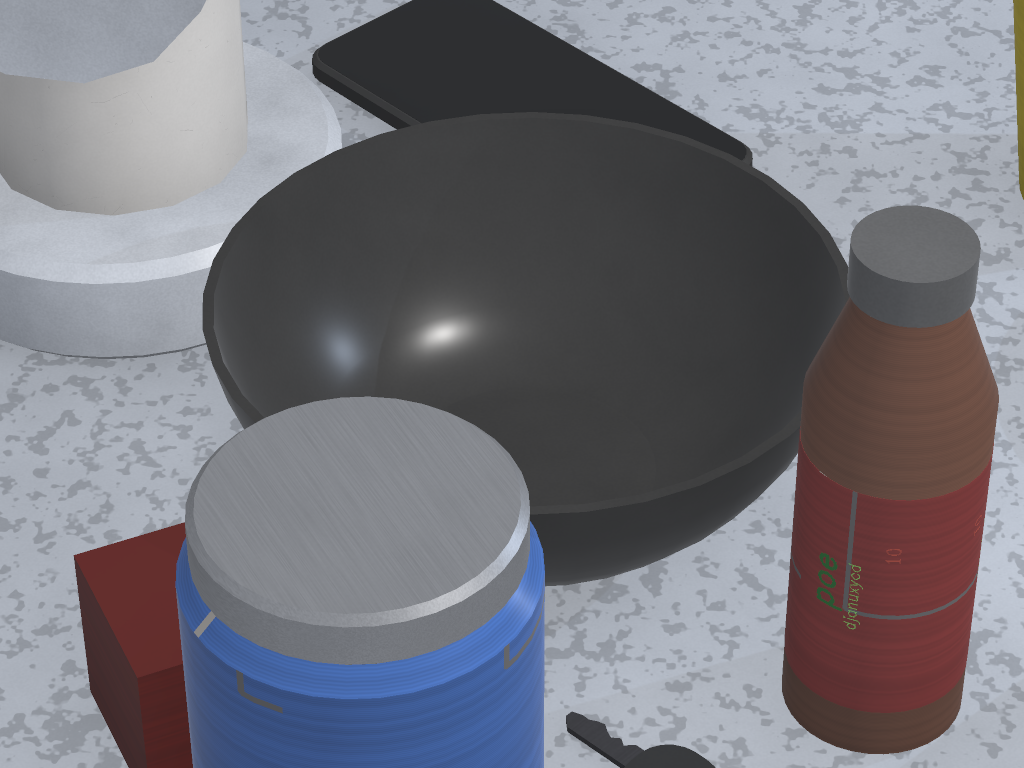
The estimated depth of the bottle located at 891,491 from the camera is 74.2cm.
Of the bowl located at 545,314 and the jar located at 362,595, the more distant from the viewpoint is the bowl.
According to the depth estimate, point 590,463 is 88.0cm from the camera.
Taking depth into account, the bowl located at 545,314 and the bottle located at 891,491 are 19.7cm apart.
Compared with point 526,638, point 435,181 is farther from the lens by 22.0cm.
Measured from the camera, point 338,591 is 66.4cm away.
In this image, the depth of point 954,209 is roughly 98.0cm.
